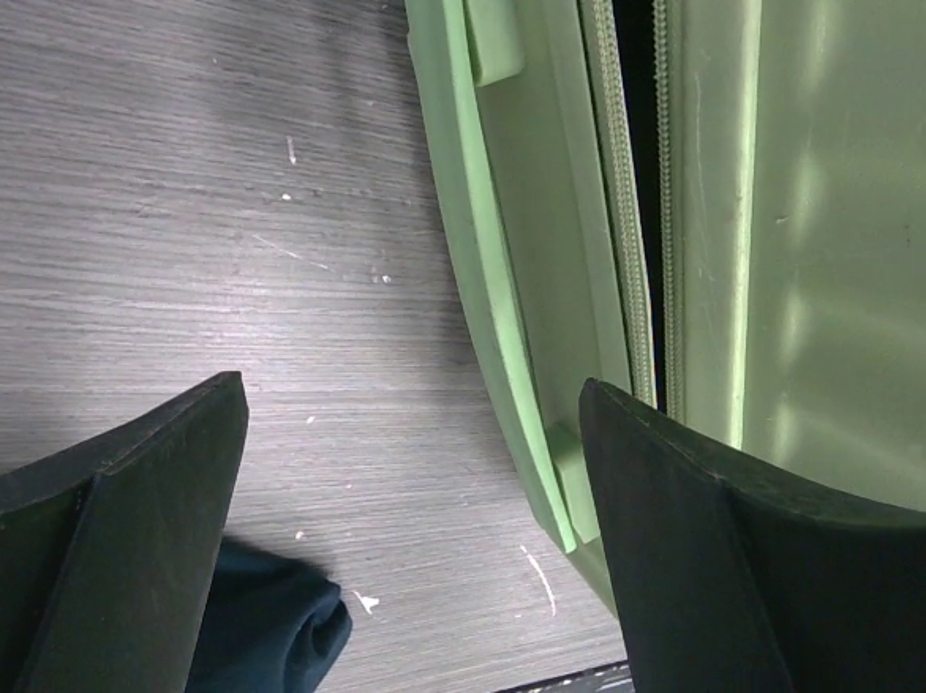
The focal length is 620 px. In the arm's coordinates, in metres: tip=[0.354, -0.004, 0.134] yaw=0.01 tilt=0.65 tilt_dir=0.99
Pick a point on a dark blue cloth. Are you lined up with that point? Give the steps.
Dark blue cloth: at (275, 630)
Going straight down, the gripper lands at: (298, 263)
Gap right in the picture ~ -0.027 m
Gap up in the picture ~ -0.154 m
Picture right, in the arm's axes = (cos(yaw), sin(yaw)) = (cos(0.01), sin(0.01)) = (1.000, 0.010)
Picture up, in the arm's axes = (-sin(yaw), cos(yaw)) = (-0.010, 1.000)
Move = gap right * picture right + gap up * picture up = -0.027 * (1.000, 0.010) + (-0.154) * (-0.010, 1.000) = (-0.025, -0.154) m
Target = tip + move = (0.354, -0.004) + (-0.025, -0.154) = (0.329, -0.158) m
Length of the move = sqrt((-0.025)**2 + (-0.154)**2) = 0.156 m
Lined up (within 0.02 m)? 0.156 >= 0.02, so no
